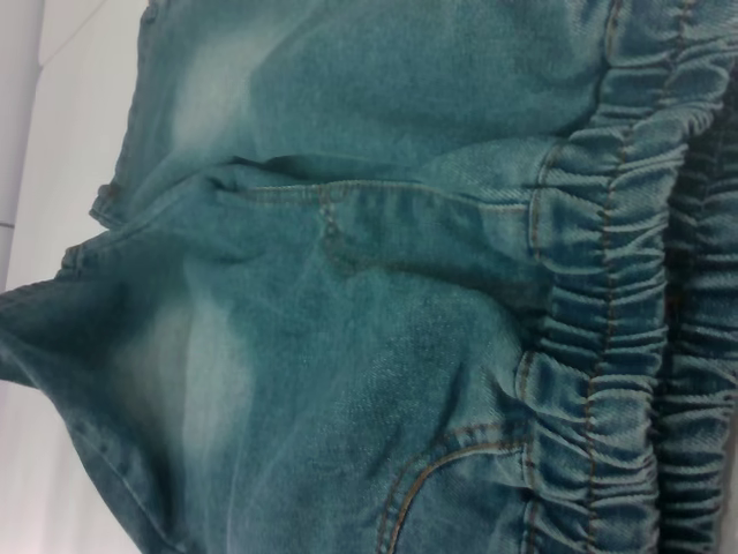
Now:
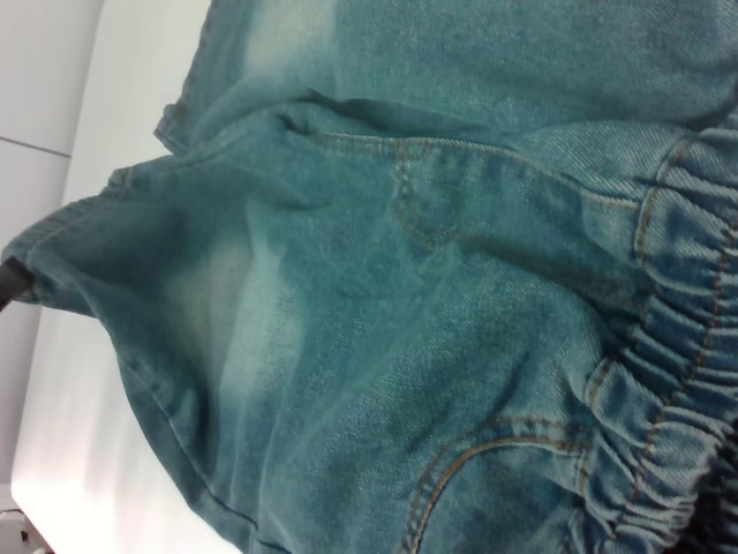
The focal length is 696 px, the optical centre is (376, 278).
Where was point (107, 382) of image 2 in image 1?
[58, 449]
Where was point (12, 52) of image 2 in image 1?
out of view
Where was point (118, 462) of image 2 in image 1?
[72, 527]
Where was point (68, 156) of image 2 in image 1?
[11, 226]
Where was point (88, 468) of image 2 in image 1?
[44, 535]
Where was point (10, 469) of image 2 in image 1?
out of view
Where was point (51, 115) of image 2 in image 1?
out of view
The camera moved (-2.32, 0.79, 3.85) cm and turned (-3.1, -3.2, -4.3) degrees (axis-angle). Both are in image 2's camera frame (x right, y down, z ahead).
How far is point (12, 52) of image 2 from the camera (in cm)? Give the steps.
Same point in image 1: out of view, so can't triangulate
Depth by eye ≈ 84.4 cm
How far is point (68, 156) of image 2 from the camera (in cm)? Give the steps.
Same point in image 1: (11, 226)
Lens distortion: small
With the camera's turn undone = (11, 226) rotated by (3.1, 3.2, 4.3) degrees = (63, 165)
Parallax in y = 165 - 156 = 9 px, too small to triangulate
Depth by eye ≈ 89.7 cm
